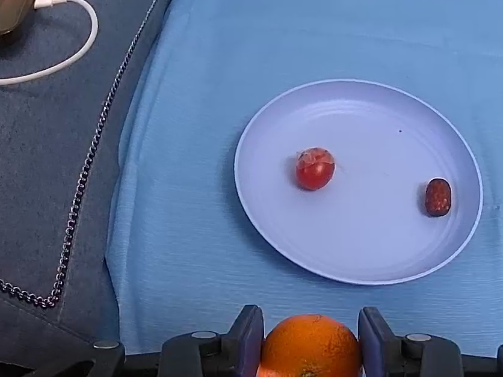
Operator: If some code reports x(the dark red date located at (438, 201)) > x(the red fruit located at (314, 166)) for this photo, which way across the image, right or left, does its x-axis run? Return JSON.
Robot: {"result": "right"}
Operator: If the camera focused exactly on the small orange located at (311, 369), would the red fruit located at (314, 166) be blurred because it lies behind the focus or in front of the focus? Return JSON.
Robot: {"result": "behind the focus"}
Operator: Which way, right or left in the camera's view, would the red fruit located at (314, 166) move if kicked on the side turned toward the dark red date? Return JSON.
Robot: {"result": "left"}
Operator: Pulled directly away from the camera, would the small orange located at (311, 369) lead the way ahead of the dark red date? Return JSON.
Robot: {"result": "no"}
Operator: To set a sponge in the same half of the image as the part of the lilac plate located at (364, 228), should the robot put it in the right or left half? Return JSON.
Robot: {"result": "right"}
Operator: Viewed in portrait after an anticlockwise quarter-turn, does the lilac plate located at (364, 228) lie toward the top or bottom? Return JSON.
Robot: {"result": "top"}
